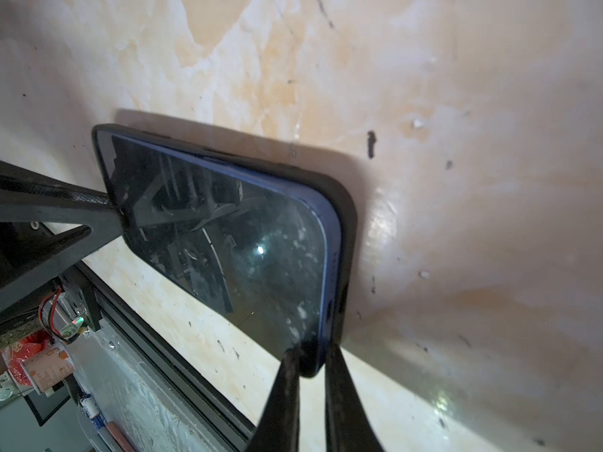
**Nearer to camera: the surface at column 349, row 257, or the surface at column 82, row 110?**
the surface at column 349, row 257

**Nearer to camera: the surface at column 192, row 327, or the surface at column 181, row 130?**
the surface at column 181, row 130

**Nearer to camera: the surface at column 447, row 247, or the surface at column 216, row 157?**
the surface at column 447, row 247

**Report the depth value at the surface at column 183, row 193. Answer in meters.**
0.106 m

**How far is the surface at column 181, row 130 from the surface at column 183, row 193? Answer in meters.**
0.029 m

